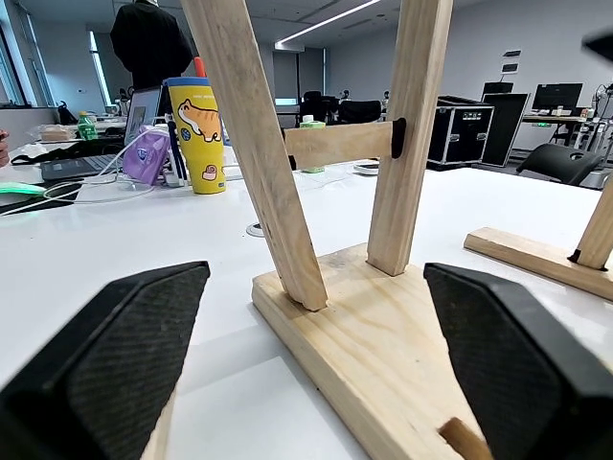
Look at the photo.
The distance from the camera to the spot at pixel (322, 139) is 19.1 centimeters.
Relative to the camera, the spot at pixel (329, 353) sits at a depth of 17.0 centimeters.
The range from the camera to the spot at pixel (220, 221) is 44.5 centimeters.
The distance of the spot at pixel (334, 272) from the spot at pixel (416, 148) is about 12.0 centimeters.
